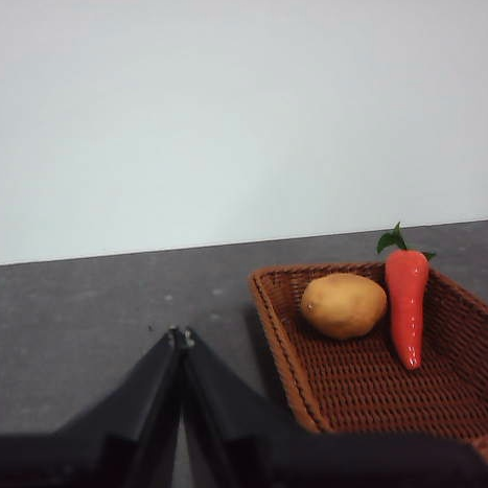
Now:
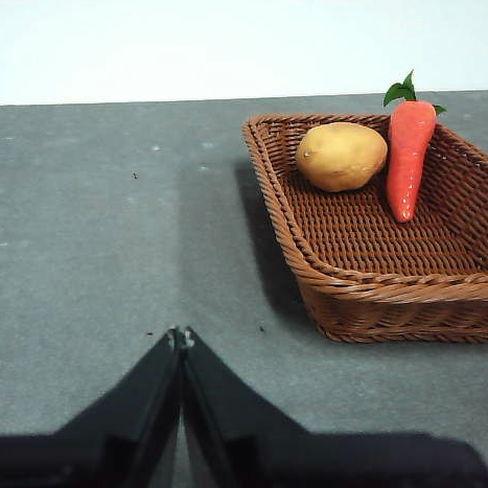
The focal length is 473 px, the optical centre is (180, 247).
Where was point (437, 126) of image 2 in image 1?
[430, 272]
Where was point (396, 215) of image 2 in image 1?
[404, 362]
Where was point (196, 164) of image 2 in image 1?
[208, 313]
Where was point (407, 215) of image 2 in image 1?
[414, 363]
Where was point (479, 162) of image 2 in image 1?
[474, 308]
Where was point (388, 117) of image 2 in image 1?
[383, 265]
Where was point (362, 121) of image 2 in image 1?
[359, 269]
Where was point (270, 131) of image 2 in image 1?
[274, 281]
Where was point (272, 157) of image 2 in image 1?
[278, 306]
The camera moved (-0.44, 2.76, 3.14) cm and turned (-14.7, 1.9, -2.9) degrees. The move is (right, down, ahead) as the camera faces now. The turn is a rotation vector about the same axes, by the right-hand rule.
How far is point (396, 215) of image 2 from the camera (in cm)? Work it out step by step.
Same point in image 1: (404, 362)
Lens distortion: small
Corrected for the turn = (404, 362) rotated by (14.7, -1.9, 2.9) degrees = (376, 248)
Shift in y = 248 - 215 = 33 px
Pixels from centre = 248 - 247 = 1 px
Depth = (focal length × move down - pixels from centre × move ahead) / shift = (473 × 2.76 - 1 × 3.14) / 33 = (1305.48 - 3.14) / 33 = 1302.34 / 33 = 39.5 cm
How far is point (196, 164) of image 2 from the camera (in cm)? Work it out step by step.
Same point in image 1: (208, 313)
Lens distortion: small
Corrected for the turn = (208, 313) rotated by (14.7, -1.9, 2.9) degrees = (192, 192)
Shift in y = 192 - 164 = 28 px
Pixels from centre = 192 - 247 = -55 px
Depth = (focal length × move down - pixels from centre × move ahead) / shift = (473 × 2.76 - (-55) × 3.14) / 28 = (1305.48 - (-172.7)) / 28 = 1478.18 / 28 = 52.8 cm
